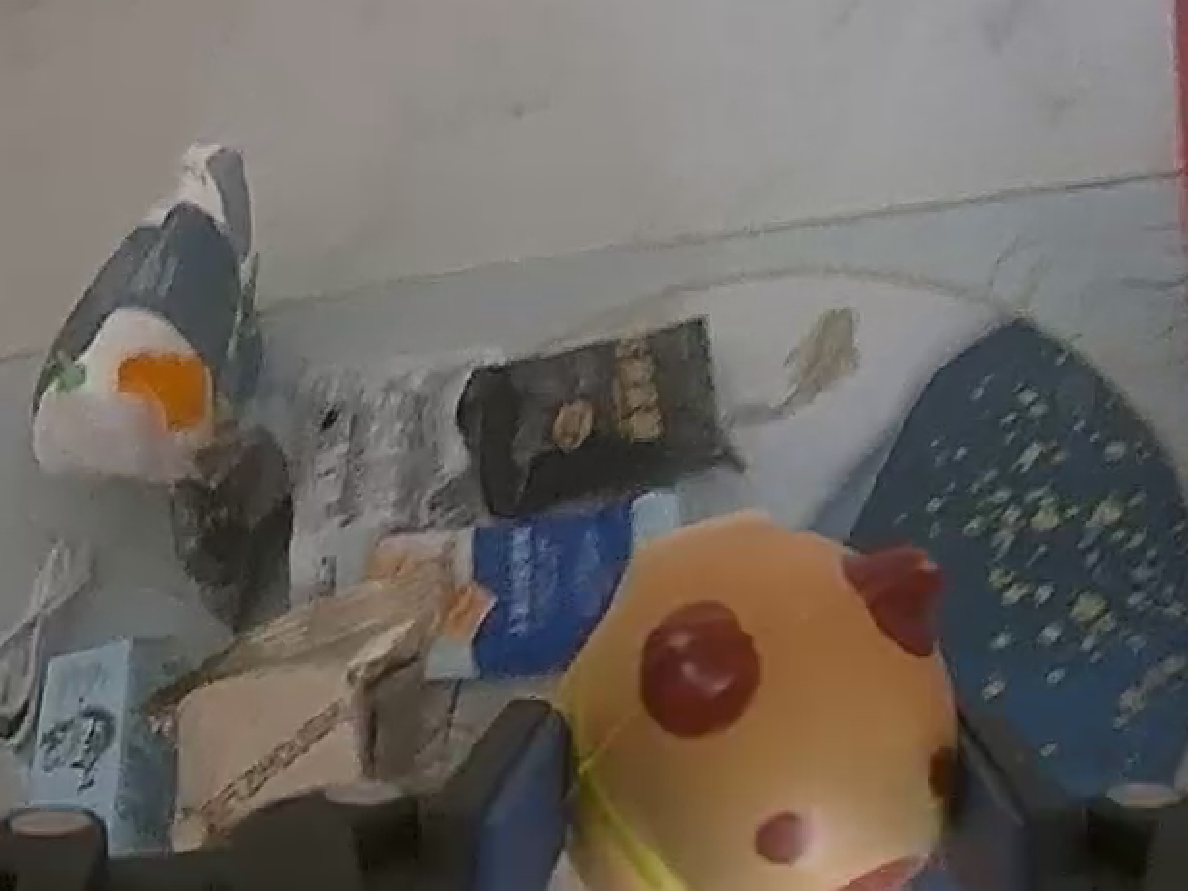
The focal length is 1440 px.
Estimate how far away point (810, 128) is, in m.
0.49
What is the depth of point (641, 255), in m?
0.47
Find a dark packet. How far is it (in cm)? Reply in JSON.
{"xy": [621, 415], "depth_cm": 38.9}
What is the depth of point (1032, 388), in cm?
39.7
